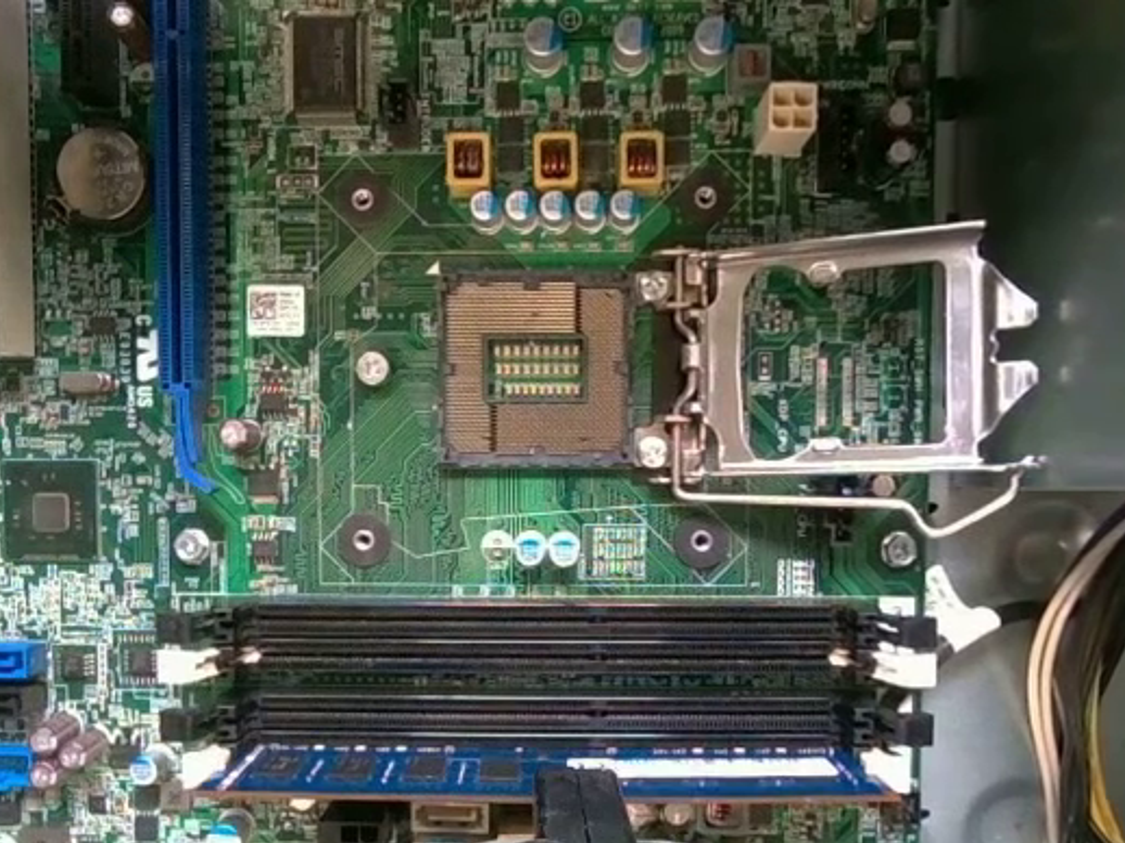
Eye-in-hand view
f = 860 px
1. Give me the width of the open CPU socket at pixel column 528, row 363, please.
0.040 meters
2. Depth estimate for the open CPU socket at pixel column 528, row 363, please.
0.189 meters
